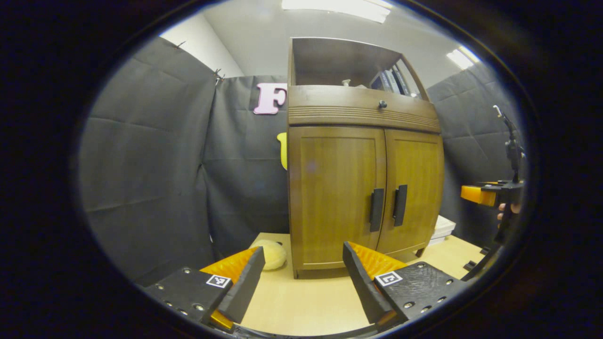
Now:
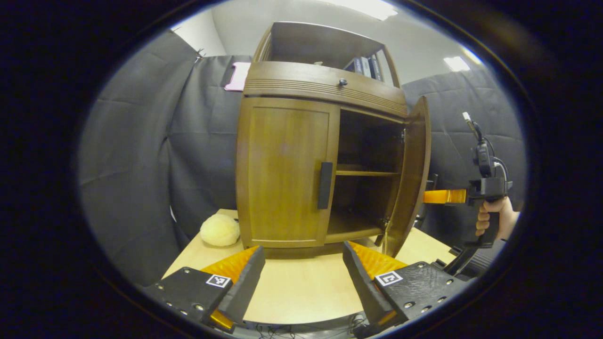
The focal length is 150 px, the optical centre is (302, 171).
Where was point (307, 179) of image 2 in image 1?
[359, 203]
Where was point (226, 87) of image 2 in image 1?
[255, 111]
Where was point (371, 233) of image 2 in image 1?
[416, 248]
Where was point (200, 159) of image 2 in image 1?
[239, 184]
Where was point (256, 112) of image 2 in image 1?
[304, 143]
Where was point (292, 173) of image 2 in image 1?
[344, 199]
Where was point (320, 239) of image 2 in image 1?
hidden
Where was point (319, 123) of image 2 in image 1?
[366, 150]
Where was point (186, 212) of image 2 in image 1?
[226, 236]
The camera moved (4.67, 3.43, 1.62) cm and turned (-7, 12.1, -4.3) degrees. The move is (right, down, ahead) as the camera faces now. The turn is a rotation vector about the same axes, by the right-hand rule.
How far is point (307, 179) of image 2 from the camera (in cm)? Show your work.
Same point in image 1: (359, 203)
Lens distortion: too large to triangulate
Depth by eye ≈ 36.8 cm
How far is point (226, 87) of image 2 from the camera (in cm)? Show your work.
Same point in image 1: (255, 111)
Lens distortion: too large to triangulate
Depth by eye ≈ 73.6 cm
